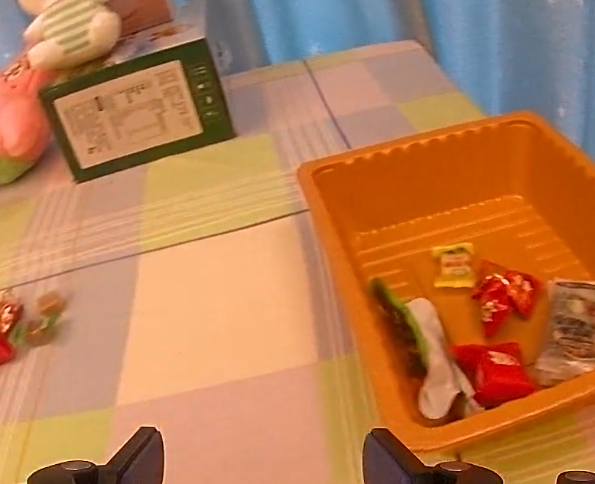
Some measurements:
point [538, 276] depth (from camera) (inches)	16
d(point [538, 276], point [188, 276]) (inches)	11
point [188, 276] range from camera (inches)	19
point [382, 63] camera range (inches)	30
